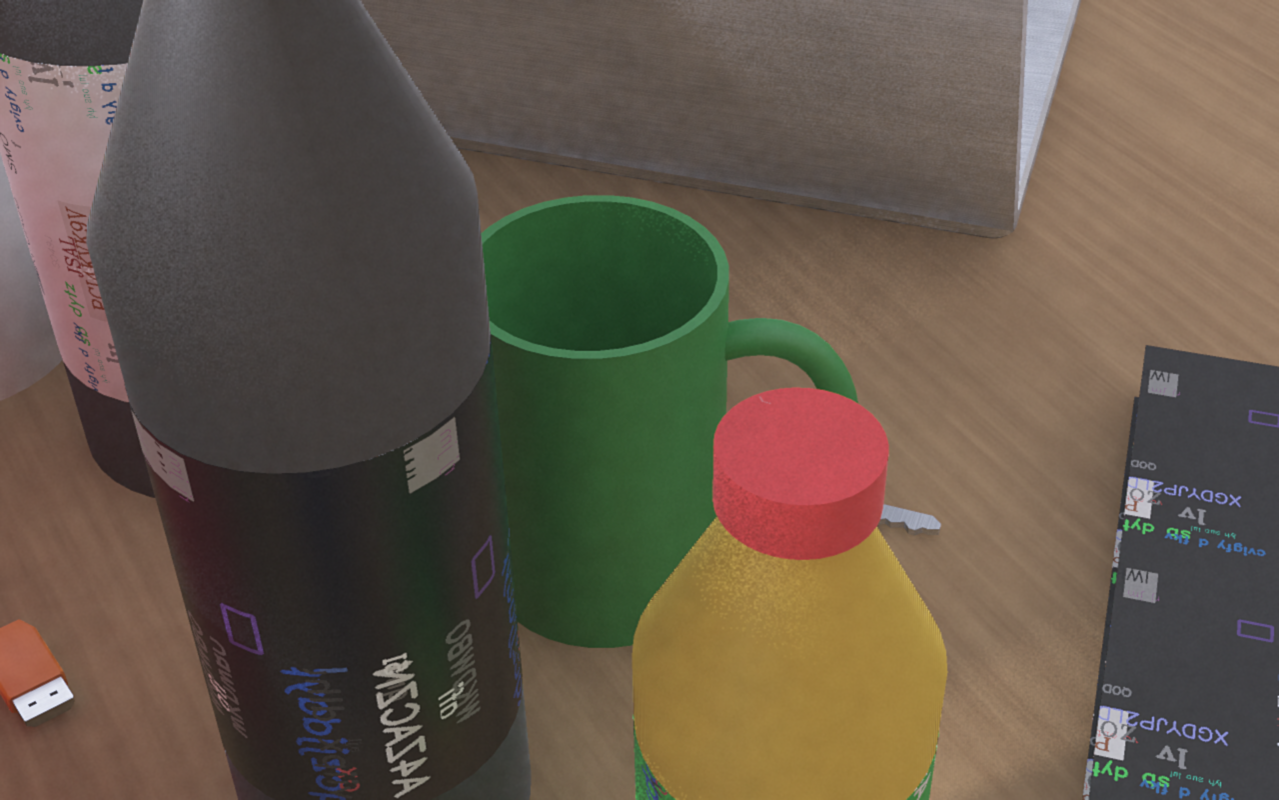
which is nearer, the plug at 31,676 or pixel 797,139 The plug at 31,676.
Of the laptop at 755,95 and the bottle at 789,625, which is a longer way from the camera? Looks like the laptop.
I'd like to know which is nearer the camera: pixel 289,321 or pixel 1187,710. I'd say pixel 289,321.
